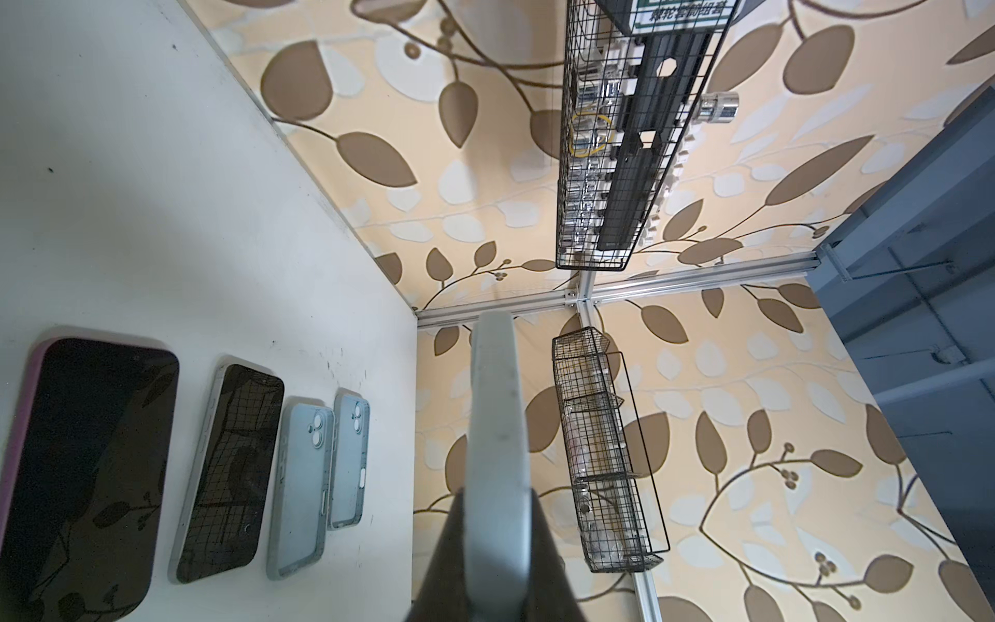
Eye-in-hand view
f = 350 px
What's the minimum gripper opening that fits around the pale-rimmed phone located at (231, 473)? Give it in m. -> 0.07 m
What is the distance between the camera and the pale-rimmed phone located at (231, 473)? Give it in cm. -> 28 cm
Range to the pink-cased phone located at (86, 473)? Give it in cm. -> 19 cm
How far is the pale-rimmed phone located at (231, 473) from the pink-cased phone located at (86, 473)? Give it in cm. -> 10 cm
